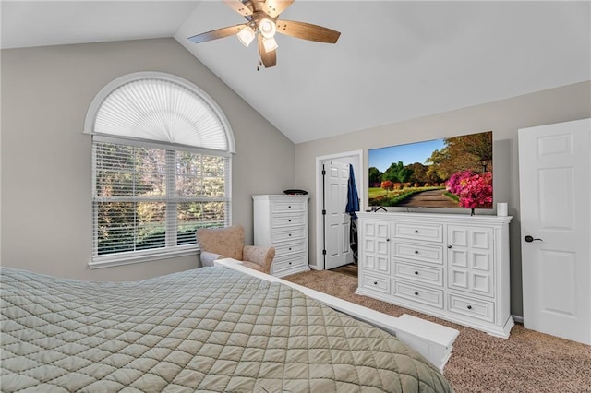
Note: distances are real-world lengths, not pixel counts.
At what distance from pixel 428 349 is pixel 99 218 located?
3.45 m

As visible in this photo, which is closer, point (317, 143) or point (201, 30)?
point (201, 30)

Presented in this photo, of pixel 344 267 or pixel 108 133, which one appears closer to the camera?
pixel 108 133

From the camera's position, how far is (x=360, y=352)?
3.08ft

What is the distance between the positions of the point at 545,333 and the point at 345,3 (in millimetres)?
3619

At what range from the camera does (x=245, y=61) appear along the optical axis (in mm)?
3566

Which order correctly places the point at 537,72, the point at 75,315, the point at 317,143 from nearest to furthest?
the point at 75,315 < the point at 537,72 < the point at 317,143

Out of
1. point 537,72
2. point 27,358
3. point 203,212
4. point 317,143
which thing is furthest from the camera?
point 317,143

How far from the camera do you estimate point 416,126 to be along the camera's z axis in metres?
3.48

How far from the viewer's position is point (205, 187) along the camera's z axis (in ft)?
12.9

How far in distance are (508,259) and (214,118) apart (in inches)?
159

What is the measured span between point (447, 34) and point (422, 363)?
277 centimetres

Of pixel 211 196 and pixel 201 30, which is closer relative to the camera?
pixel 201 30

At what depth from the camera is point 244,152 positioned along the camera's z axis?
169 inches

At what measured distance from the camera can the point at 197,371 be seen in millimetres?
860

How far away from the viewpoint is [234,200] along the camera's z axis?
4.18 m

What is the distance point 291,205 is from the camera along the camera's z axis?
14.7 ft

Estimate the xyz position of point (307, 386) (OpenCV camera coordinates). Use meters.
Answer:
(0.03, 0.56, 0.78)

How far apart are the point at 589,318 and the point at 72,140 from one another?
5195 mm

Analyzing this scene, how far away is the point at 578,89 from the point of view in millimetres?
2436

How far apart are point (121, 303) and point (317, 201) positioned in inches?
142

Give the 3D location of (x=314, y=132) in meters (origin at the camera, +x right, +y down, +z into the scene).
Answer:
(0.33, -1.10, 4.56)

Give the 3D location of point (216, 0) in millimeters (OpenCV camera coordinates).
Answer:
(-852, -2118, 2863)
